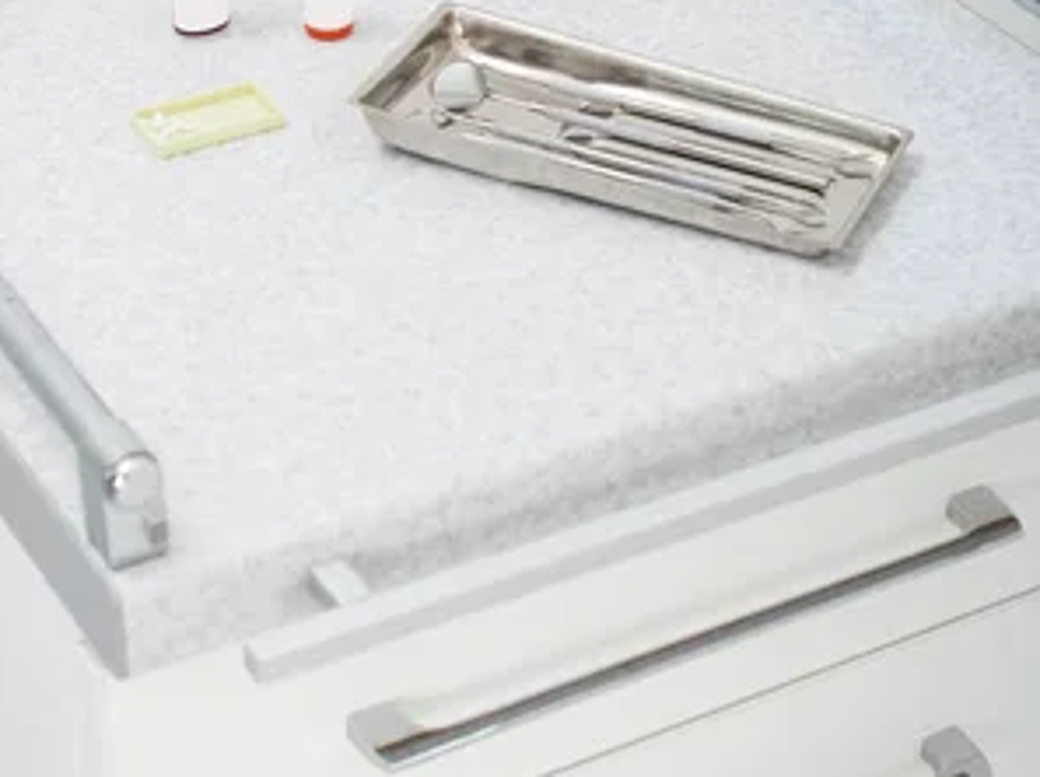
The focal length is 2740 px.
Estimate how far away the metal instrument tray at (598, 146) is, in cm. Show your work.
Edges: (380, 66), (874, 206)
True size ≈ 25.3 cm
Size in the image = √((874 - 380)² + (206 - 66)²) = 513 px
Distance = focal length × true size / size in the image = 2740 × 25.3 / 513 = 135.1 cm
